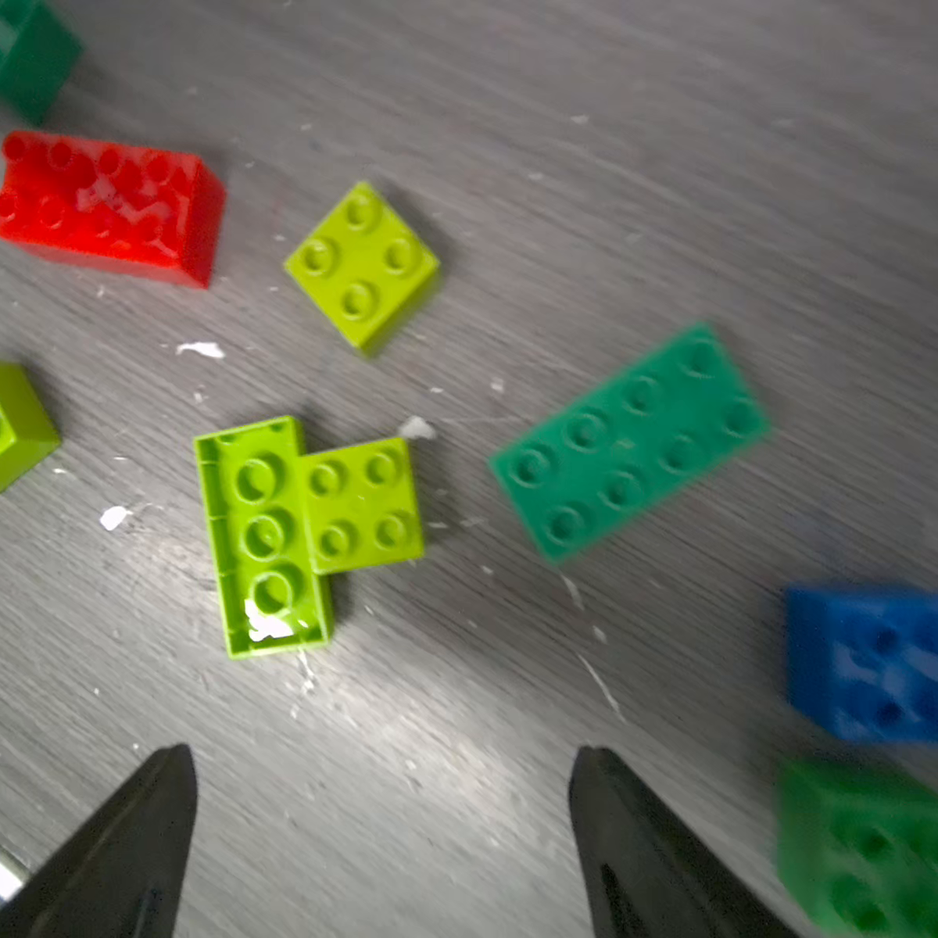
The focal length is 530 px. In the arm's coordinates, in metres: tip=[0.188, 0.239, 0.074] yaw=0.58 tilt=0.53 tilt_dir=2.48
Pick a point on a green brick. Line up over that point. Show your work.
Green brick: pixel (872, 845)
Where the gripper would land: (438, 657)
Gap right in the picture: about 0.107 m
Gap up in the picture: about -0.030 m
Picture right, in the arm's axes = (cos(yaw), sin(yaw)) = (cos(0.58), sin(0.58)) = (0.836, 0.548)
Picture up, in the arm's axes = (-sin(yaw), cos(yaw)) = (-0.548, 0.836)
Move = gap right * picture right + gap up * picture up = 0.107 * (0.836, 0.548) + (-0.030) * (-0.548, 0.836) = (0.106, 0.034) m
Target = tip + move = (0.188, 0.239) + (0.106, 0.034) = (0.294, 0.273) m
Distance to move = sqrt(0.106^2 + 0.034^2) = 0.111 m
Lined up to begin with (within 0.02 m)? 0.111 >= 0.02, so no
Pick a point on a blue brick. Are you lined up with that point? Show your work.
Blue brick: pixel (884, 661)
Where the gripper would land: (438, 657)
Gap right in the picture: about 0.108 m
Gap up in the picture: about 0.011 m
Picture right, in the arm's axes = (cos(yaw), sin(yaw)) = (cos(0.58), sin(0.58)) = (0.836, 0.548)
Picture up, in the arm's axes = (-sin(yaw), cos(yaw)) = (-0.548, 0.836)
Move = gap right * picture right + gap up * picture up = 0.108 * (0.836, 0.548) + 0.011 * (-0.548, 0.836) = (0.084, 0.068) m
Target = tip + move = (0.188, 0.239) + (0.084, 0.068) = (0.272, 0.307) m
Distance to move = sqrt(0.084^2 + 0.068^2) = 0.108 m
Lined up (within 0.02 m)? 0.108 >= 0.02, so no
